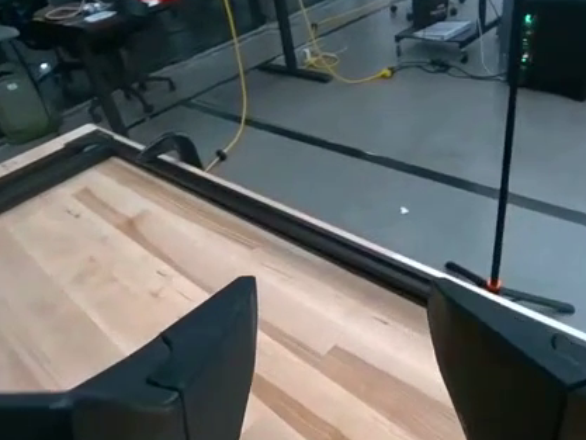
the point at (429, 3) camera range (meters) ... 3.37
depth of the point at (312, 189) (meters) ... 2.20
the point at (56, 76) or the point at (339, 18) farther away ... point at (339, 18)
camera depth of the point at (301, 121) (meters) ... 2.82
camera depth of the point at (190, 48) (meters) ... 3.72
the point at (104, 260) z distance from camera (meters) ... 0.51
